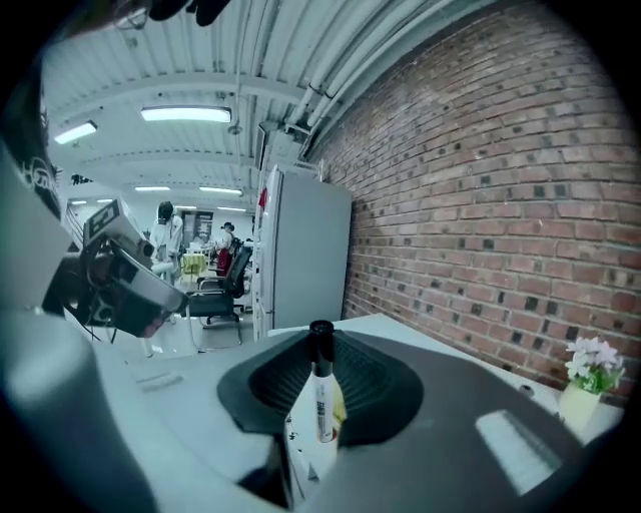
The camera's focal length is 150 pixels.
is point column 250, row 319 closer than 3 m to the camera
yep

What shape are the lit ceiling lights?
Long rectangles

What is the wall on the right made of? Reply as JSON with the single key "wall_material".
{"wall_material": "brick"}

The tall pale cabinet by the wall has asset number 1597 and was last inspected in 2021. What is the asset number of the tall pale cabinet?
1597

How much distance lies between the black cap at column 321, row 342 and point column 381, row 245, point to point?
0.82 m

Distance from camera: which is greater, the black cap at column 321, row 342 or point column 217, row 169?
point column 217, row 169

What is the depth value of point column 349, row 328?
0.61 m

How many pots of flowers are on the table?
There is one pot of flowers on the table.

